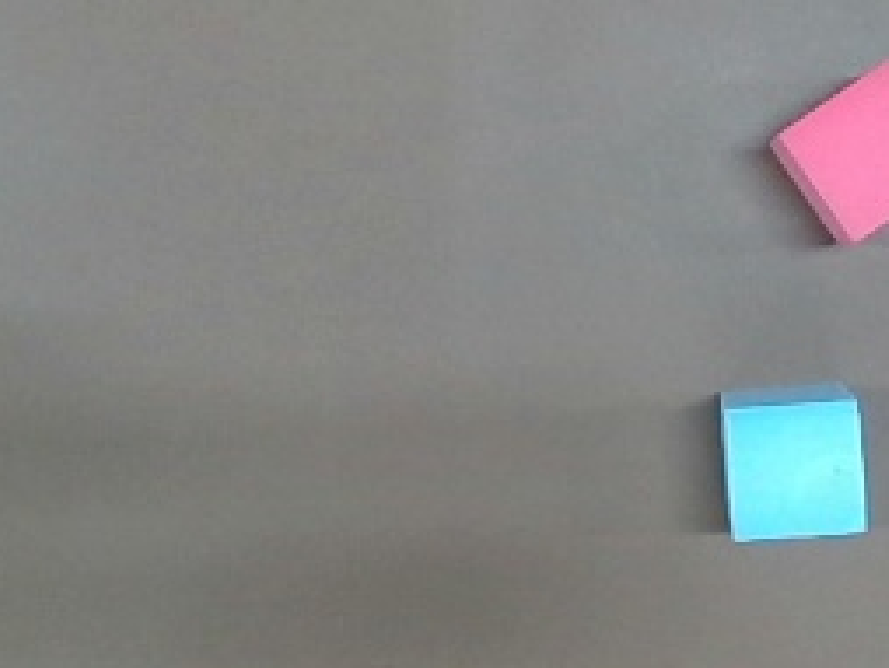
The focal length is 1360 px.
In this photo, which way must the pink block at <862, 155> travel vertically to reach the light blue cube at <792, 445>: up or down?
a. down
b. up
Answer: a.
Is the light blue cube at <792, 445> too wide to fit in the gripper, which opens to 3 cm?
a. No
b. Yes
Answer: b.
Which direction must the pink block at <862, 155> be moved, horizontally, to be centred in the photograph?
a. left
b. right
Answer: a.
